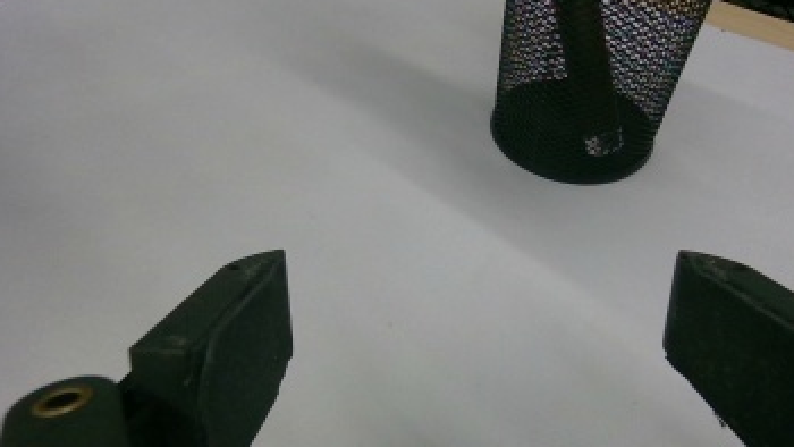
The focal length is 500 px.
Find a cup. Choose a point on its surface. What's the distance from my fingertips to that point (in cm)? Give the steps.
Where the fingertips would meet: pixel (473, 275), depth: about 11.2 cm
Cup: pixel (597, 78), depth: about 19.5 cm
Ahead = object depth - fingertip depth = 19.5 - 11.2 = 8.3 cm
Right of the fingertips: about 5.6 cm
Down from the fingertips: about -7.3 cm
Total distance = sqrt(ahead^2 + right^2 + down^2) = sqrt(8.3^2 + 5.6^2 + (-7.3)^2) = 12.4 cm
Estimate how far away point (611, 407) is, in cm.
16.6
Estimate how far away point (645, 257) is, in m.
0.207
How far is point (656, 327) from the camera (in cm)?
18.5
